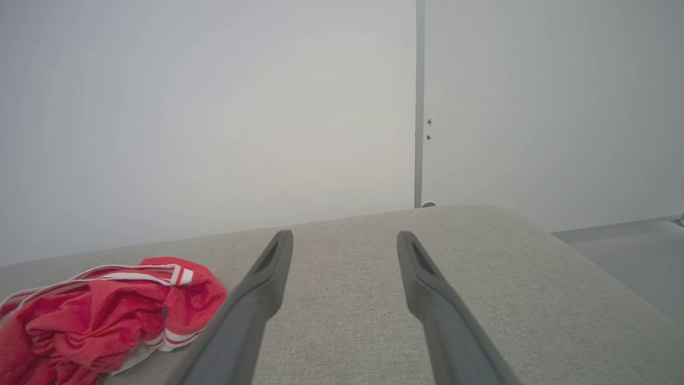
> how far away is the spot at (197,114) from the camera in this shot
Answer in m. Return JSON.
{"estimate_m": 0.532}
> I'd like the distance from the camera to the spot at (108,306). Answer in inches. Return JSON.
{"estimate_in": 8.5}
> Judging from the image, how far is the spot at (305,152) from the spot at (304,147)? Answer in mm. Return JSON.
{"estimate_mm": 11}
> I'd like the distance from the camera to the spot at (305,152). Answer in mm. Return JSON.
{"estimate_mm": 585}
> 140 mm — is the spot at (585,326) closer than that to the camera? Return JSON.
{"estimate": false}
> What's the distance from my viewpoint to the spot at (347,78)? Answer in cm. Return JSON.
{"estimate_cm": 54.0}
